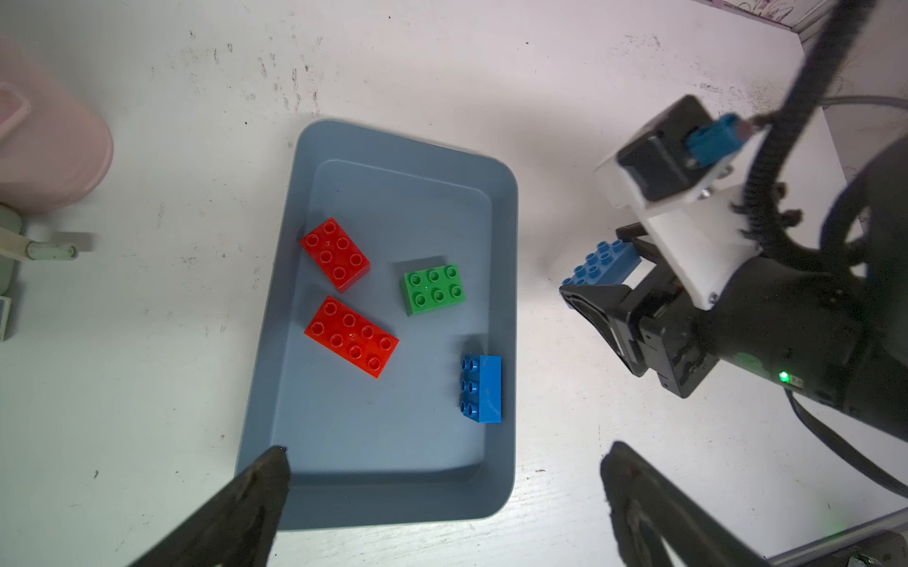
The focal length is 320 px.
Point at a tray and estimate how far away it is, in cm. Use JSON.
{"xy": [508, 295], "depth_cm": 28.3}
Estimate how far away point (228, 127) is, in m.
0.269
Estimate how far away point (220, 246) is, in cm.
24.9
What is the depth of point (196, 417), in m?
0.223
